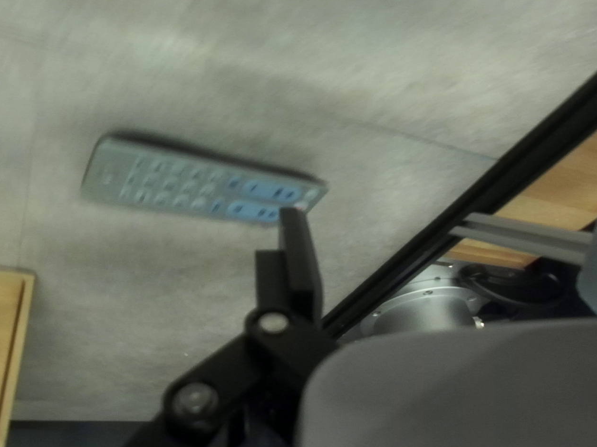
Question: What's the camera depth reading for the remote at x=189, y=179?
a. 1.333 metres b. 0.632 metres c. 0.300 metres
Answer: c.

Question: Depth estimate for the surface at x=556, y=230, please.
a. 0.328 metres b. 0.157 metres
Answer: a.

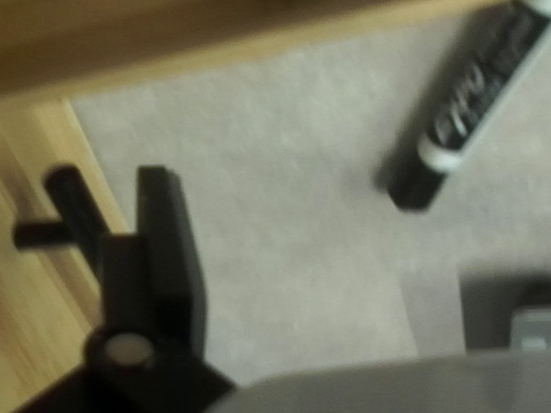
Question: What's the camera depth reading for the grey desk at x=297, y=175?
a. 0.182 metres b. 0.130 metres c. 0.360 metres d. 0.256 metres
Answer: c.

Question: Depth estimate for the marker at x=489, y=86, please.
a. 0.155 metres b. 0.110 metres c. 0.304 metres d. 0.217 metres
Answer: c.

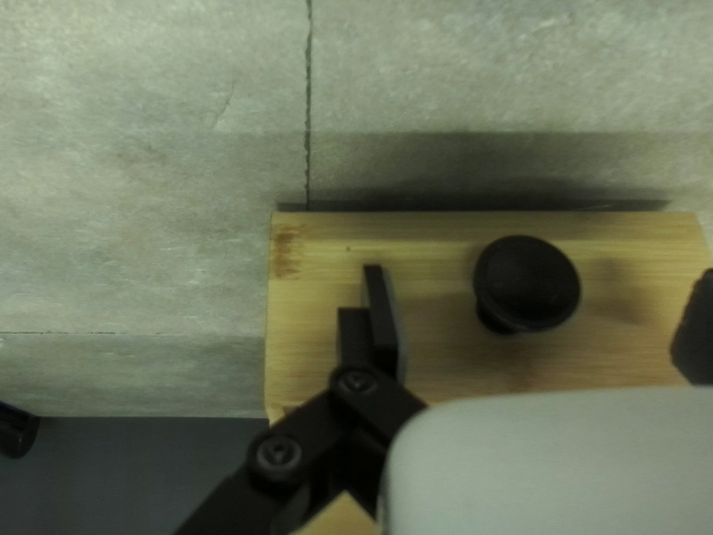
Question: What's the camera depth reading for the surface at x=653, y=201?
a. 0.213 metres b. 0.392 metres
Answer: a.

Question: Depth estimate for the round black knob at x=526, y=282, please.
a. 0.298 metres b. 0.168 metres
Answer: b.

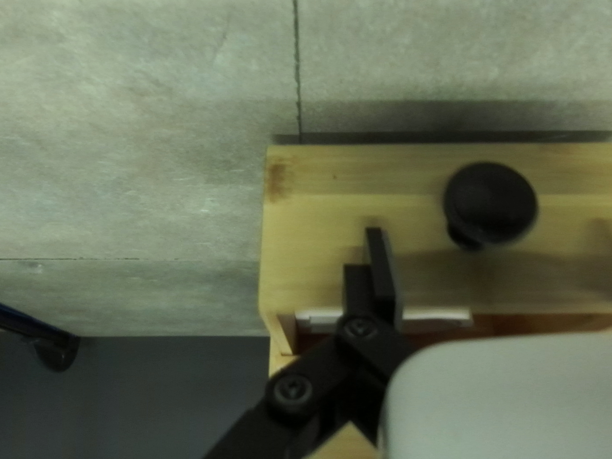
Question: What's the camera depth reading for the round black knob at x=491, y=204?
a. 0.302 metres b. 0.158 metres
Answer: b.

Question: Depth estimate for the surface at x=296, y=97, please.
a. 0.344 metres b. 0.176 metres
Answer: b.

